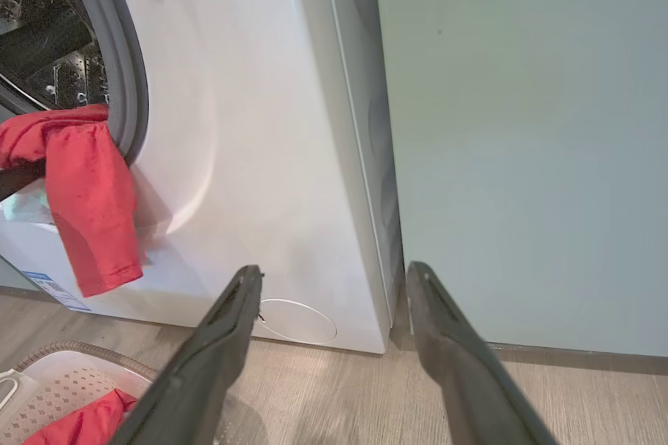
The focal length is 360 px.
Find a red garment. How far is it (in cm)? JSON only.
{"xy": [63, 137], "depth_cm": 31.3}
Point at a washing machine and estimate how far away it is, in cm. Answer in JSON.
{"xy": [222, 43], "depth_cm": 21.4}
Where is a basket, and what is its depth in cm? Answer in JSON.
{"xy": [66, 375], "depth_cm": 45.1}
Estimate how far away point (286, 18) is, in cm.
19.4
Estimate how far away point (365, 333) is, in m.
0.438
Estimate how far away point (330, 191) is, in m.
0.279
